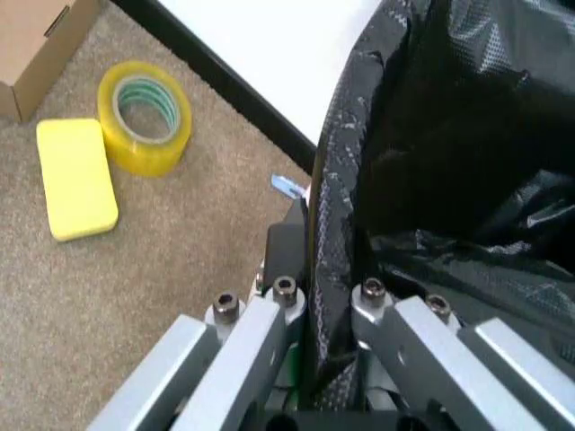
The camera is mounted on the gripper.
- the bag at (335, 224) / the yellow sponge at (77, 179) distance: 365 millimetres
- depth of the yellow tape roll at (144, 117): 432 millimetres
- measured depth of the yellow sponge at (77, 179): 343 millimetres
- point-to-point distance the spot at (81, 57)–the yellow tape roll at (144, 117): 103 millimetres
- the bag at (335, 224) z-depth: 93 millimetres
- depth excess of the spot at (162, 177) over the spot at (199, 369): 350 millimetres
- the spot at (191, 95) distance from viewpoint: 492 millimetres
